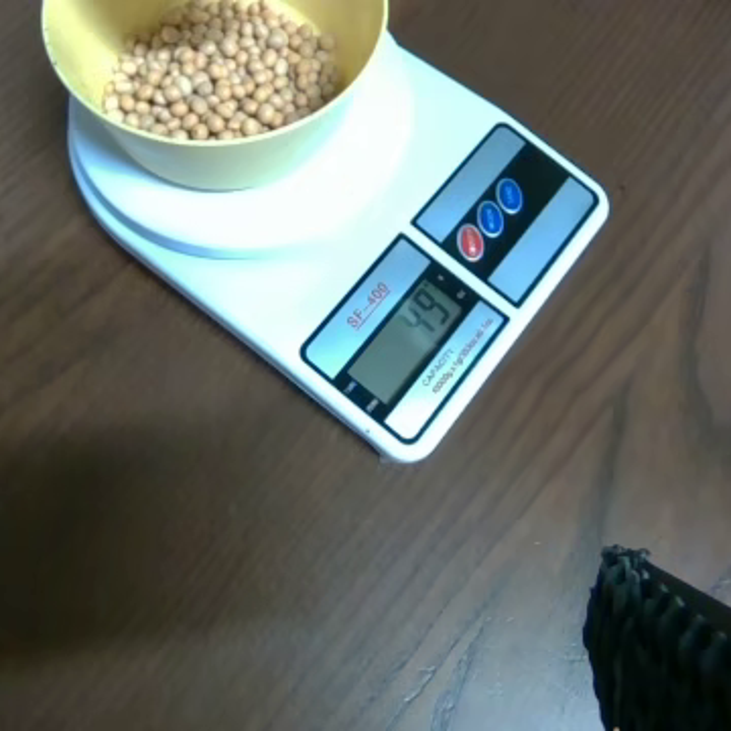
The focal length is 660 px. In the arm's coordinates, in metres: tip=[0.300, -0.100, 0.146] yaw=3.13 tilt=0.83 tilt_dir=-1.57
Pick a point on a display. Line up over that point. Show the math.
Display: pixel (421, 336)
Where the gripper would land: (292, 617)
Error right in the picture ≈ 0.049 m
Error up in the picture ≈ 0.101 m
Picture right, in the arm's axes = (cos(yaw), sin(yaw)) = (cos(3.13), sin(3.13)) = (-1.000, 0.012)
Picture up, in the arm's axes = (-sin(yaw), cos(yaw)) = (-0.012, -1.000)
Move = error right × picture right + error up × picture up = 0.049 × (-1.000, 0.012) + 0.101 × (-0.012, -1.000) = (-0.050, -0.100) m
New position = tip + move = (0.300, -0.100) + (-0.050, -0.100) = (0.250, -0.200) m
Length of the move = √((-0.050)² + (-0.100)²) = 0.112 m
Already lined up (within 0.02 m)? 0.112 ≥ 0.02, so no
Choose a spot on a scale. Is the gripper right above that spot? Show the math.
Scale: pixel (309, 244)
Where the gripper would land: (292, 617)
Error right in the picture ≈ 0.005 m
Error up in the picture ≈ 0.135 m
Picture right, in the arm's axes = (cos(yaw), sin(yaw)) = (cos(3.13), sin(3.13)) = (-1.000, 0.012)
Picture up, in the arm's axes = (-sin(yaw), cos(yaw)) = (-0.012, -1.000)
Move = error right × picture right + error up × picture up = 0.005 × (-1.000, 0.012) + 0.135 × (-0.012, -1.000) = (-0.007, -0.135) m
New position = tip + move = (0.300, -0.100) + (-0.007, -0.135) = (0.293, -0.235) m
Length of the move = √((-0.007)² + (-0.135)²) = 0.135 m
Lined up (within 0.02 m)? 0.135 ≥ 0.02, so no
